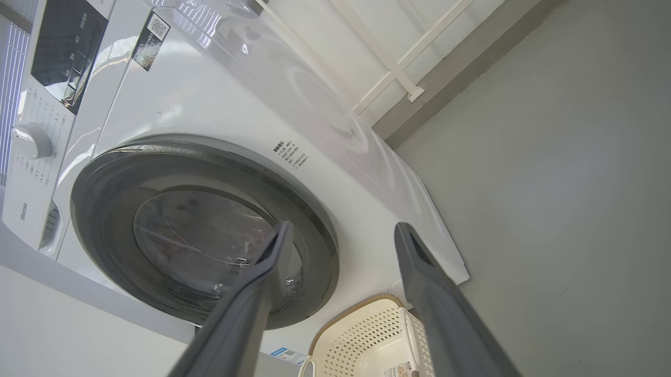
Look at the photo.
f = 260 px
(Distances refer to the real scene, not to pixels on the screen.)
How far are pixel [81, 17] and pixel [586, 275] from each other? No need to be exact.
Estimated: 0.78 meters.
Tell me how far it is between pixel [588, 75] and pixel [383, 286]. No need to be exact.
approx 0.69 meters
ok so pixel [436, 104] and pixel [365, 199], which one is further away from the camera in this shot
That would be pixel [436, 104].
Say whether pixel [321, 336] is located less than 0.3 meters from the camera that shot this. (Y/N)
N
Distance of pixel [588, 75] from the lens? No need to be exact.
Around 0.58 meters.
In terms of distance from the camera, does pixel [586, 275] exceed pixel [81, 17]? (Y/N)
Y
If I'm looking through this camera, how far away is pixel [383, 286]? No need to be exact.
0.52 meters, roughly.
